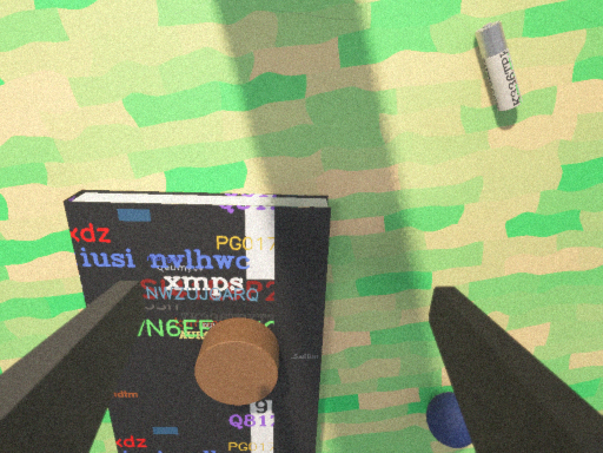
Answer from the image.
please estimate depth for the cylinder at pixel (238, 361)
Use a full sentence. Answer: The depth at the cylinder at pixel (238, 361) is 0.265 m.
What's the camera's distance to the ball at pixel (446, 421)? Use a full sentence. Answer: The ball at pixel (446, 421) lies at roughly 0.314 m from the camera.
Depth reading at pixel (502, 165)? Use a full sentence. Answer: The estimated depth of pixel (502, 165) from the camera is 0.268 m.
